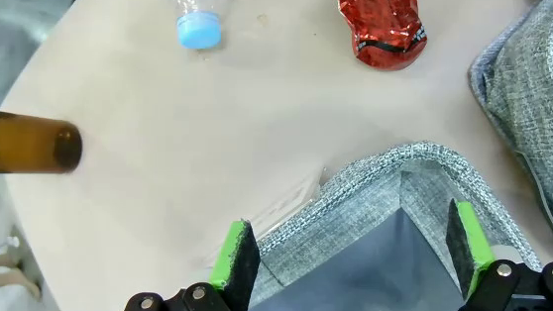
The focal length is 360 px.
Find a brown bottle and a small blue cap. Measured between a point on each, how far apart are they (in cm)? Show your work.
Brown bottle: at (5, 142), depth ≈ 23.5 cm
Small blue cap: at (197, 28), depth ≈ 24.8 cm
Offset in the image plane ≈ 19.0 cm
Depth offset = 24.8 - 23.5 = 1.3 cm
Total distance = √(offset in the image plane² + depth offset²) = √(19.0² + 1.3²) = 19.0 cm
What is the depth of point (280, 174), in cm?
25.7
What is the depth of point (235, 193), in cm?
26.5
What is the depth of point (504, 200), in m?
0.210
